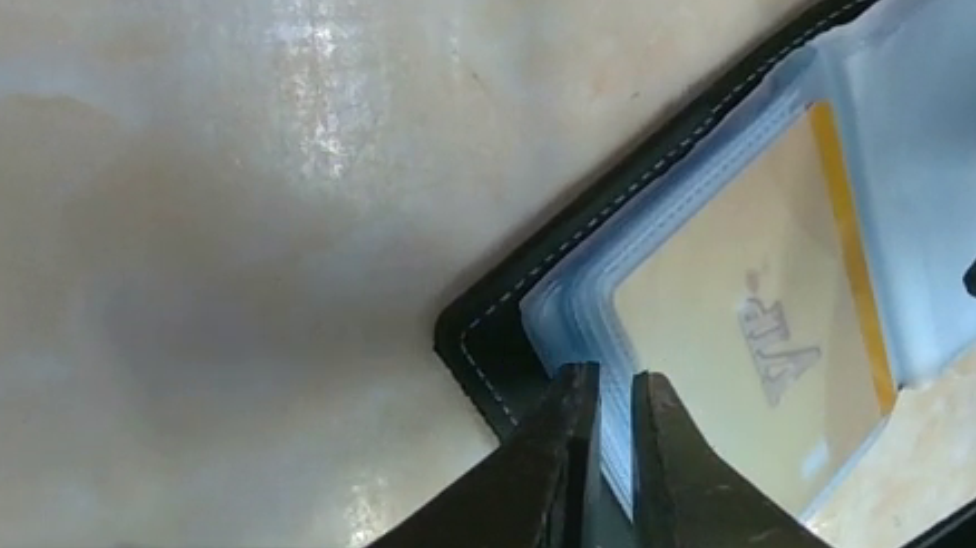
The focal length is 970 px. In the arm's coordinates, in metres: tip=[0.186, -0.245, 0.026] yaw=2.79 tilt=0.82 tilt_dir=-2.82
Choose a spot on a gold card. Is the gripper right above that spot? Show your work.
Gold card: pixel (747, 304)
Going straight down, the gripper lands at: (596, 389)
Gap right in the picture ≈ 0.033 m
Gap up in the picture ≈ 0.006 m
Picture right, in the arm's axes = (cos(yaw), sin(yaw)) = (cos(2.79), sin(2.79)) = (-0.939, 0.344)
Picture up, in the arm's axes = (-sin(yaw), cos(yaw)) = (-0.344, -0.939)
Move = gap right × picture right + gap up × picture up = 0.033 × (-0.939, 0.344) + 0.006 × (-0.344, -0.939) = (-0.033, 0.006) m
Goal = tip + move = (0.186, -0.245) + (-0.033, 0.006) = (0.153, -0.239) m
Length of the move = √((-0.033)² + 0.006²) = 0.034 m
Lined up (within 0.02 m)? 0.034 ≥ 0.02, so no
